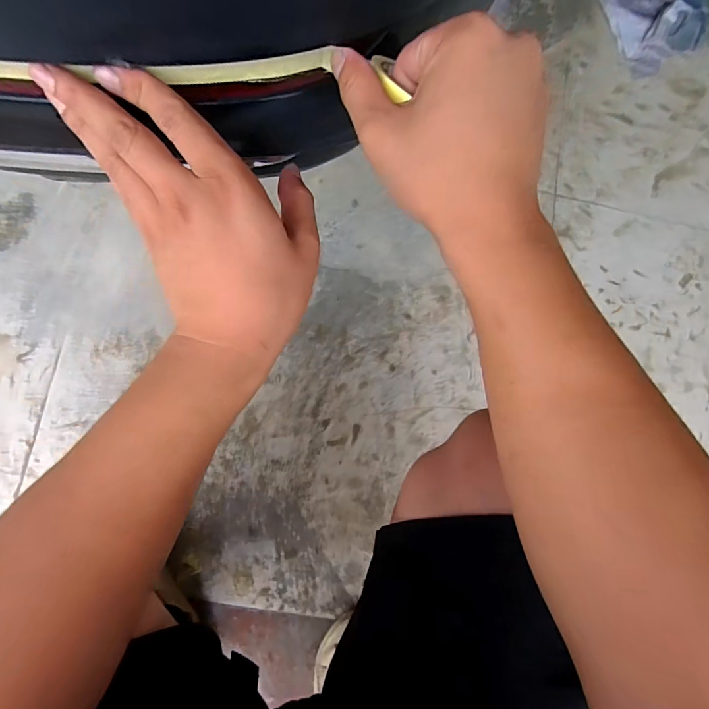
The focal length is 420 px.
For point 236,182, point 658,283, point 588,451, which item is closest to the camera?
point 588,451

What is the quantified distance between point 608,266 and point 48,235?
97.9 centimetres

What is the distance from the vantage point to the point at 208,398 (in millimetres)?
210

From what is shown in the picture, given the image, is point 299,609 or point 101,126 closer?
point 101,126

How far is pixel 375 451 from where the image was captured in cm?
69.5

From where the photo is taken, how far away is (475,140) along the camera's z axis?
0.19 meters

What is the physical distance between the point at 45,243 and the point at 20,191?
0.330ft

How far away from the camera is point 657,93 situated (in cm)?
83.4

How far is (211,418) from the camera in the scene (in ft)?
0.70

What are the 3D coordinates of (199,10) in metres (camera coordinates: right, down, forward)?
(-0.071, -0.158, 0.192)

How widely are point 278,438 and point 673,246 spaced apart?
80.3 cm

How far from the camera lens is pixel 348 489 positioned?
67.8 centimetres

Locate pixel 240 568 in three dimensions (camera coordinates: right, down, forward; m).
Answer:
(-0.175, 0.328, 0.642)

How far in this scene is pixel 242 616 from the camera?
2.064ft

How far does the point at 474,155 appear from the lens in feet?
0.64

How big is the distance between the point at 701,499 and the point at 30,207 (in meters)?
0.90

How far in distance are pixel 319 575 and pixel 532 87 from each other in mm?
670

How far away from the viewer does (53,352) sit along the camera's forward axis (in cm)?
65.8

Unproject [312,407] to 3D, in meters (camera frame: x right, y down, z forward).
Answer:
(-0.071, 0.089, 0.693)

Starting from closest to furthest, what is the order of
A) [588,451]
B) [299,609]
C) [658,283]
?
1. [588,451]
2. [299,609]
3. [658,283]

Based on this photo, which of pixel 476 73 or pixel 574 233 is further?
pixel 574 233

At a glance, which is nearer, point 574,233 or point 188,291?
point 188,291

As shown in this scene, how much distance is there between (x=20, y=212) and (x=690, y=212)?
1.18m
